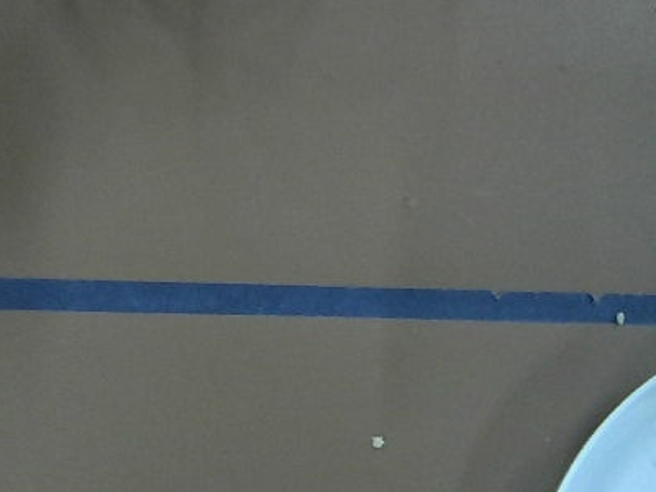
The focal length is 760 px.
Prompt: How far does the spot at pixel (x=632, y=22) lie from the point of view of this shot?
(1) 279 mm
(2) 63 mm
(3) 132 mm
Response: 1

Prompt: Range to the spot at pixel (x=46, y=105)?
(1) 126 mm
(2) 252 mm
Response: 2

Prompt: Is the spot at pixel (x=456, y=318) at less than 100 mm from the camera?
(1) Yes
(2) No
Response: 2

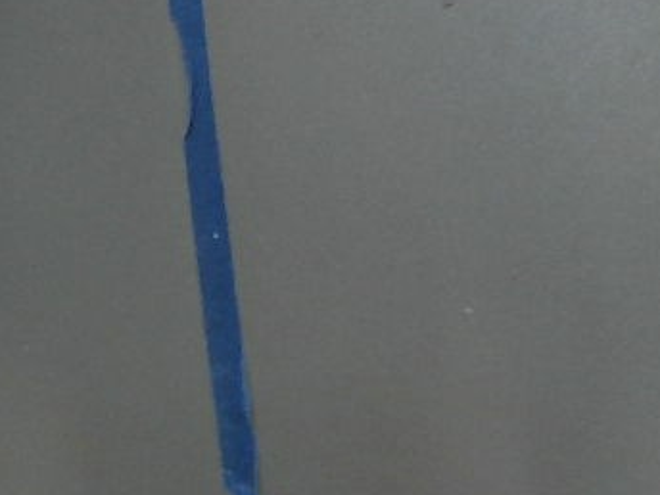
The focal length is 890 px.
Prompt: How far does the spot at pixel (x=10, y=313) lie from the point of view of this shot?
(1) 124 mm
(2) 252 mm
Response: 2

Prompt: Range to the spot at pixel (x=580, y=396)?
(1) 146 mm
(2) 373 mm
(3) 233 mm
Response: 3

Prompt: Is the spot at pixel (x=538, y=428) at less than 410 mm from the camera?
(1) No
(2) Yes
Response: 2

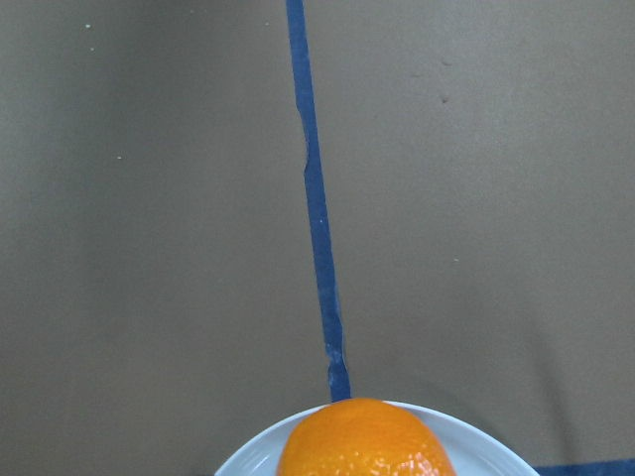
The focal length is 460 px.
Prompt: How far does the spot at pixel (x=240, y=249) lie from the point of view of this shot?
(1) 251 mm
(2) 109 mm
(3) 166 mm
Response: 1

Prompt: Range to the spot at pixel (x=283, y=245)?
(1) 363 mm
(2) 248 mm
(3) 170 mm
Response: 2

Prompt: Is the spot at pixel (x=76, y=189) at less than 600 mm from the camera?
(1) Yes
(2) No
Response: 1

